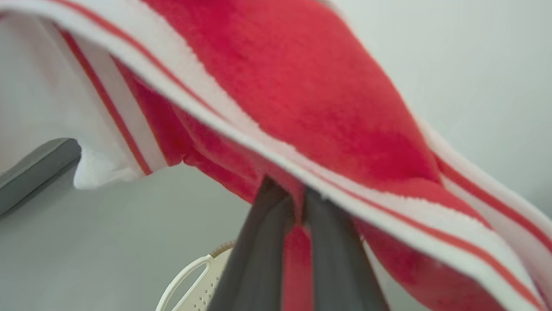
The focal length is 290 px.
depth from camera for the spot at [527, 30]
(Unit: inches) approximately 12 in
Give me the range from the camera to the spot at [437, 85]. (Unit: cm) approximately 42 cm
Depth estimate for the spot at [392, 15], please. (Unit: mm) approximately 392 mm
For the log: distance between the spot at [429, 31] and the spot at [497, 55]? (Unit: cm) approximately 9 cm
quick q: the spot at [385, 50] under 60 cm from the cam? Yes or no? yes
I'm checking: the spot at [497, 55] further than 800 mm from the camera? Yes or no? no
